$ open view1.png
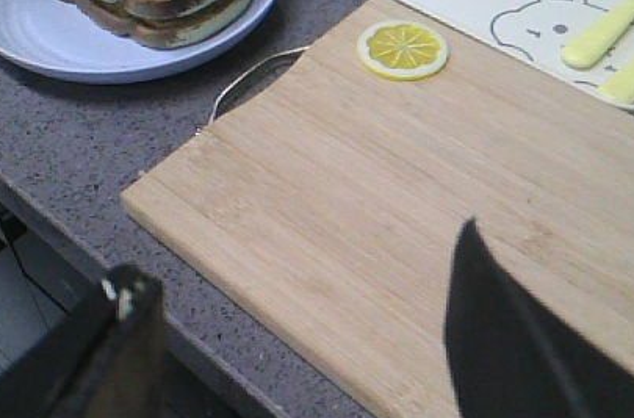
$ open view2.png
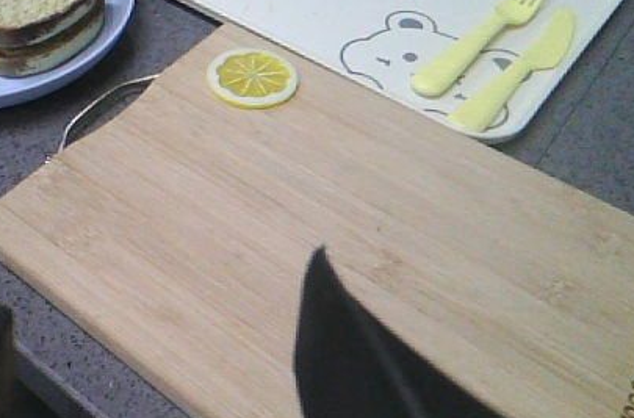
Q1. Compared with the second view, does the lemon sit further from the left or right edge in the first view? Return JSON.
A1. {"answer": "left"}

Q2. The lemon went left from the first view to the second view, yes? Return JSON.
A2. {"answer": "yes"}

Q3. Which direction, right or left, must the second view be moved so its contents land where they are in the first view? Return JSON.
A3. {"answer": "right"}

